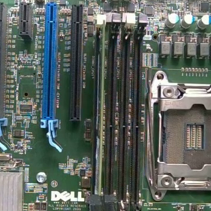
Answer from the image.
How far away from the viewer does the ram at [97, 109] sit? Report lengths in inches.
Approx. 7.5 in.
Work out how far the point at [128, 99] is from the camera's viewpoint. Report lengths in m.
Approx. 0.193 m.
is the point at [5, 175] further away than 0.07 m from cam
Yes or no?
Yes.
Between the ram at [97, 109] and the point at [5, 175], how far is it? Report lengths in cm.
Approx. 8.9 cm.
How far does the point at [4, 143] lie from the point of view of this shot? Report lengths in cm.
Approx. 18.6 cm.
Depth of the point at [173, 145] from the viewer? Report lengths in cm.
Approx. 19.3 cm.
